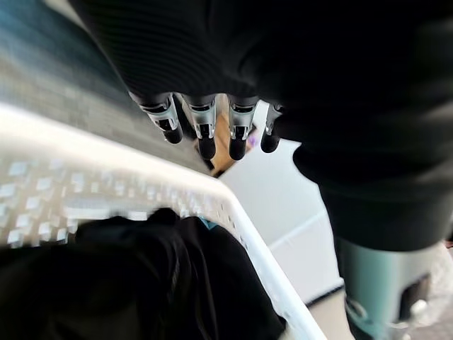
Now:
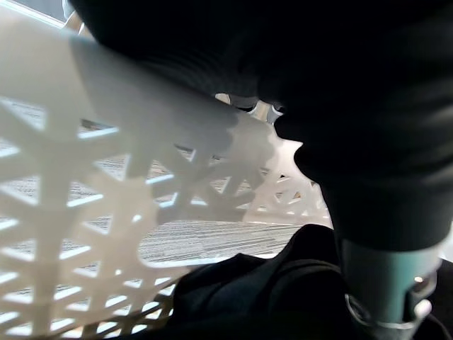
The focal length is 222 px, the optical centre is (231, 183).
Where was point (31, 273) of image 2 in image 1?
out of view
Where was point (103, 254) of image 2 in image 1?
[45, 200]
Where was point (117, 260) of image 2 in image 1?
[53, 205]
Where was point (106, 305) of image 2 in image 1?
[38, 234]
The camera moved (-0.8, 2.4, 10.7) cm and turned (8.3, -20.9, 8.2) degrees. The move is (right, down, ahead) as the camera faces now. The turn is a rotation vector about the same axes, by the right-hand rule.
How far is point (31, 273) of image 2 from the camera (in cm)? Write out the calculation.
In image 1: out of view, so can't triangulate
Depth by eye ≈ 10.5 cm
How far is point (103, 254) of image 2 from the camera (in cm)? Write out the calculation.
In image 1: (45, 200)
Lens distortion: small
Without the rotation = (45, 200) rotated by (-8.3, 20.9, -8.2) degrees = (157, 244)
Shift in x = 157 - 103 = 54 px
Pixels from centre = 157 - 231 = -74 px
Depth = (focal length * move right - pixels from centre * move ahead) / shift = (222 * (-0.8) - (-74) * 10.7) / 54 = (-177.6 - (-791.8)) / 54 = 614.2 / 54 = 11.4 cm
